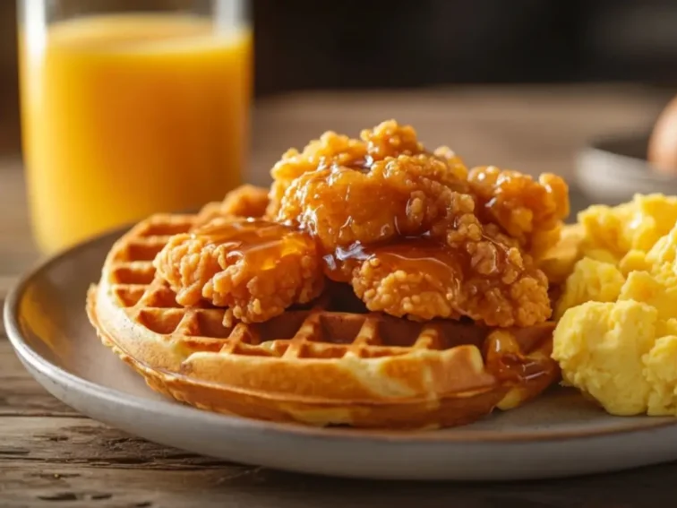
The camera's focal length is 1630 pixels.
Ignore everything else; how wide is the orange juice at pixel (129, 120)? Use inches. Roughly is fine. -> about 4 inches
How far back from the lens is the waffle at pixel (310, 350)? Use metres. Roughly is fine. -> about 0.43 metres
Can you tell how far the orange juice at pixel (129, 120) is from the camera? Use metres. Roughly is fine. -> about 0.64 metres
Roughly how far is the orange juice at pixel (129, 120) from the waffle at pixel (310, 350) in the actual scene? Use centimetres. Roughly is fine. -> about 25 centimetres
